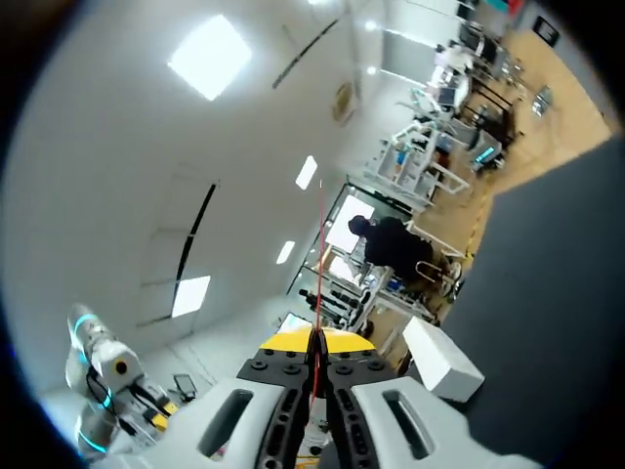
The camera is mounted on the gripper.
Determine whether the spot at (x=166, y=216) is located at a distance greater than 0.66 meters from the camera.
Yes
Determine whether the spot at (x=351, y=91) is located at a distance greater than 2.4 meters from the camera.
Yes
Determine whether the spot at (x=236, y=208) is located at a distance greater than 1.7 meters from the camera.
Yes
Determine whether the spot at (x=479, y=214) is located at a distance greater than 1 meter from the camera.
Yes
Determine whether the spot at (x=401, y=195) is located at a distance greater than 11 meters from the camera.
No
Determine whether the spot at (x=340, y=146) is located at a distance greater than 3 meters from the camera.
Yes
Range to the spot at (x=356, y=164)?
About 4.74 meters
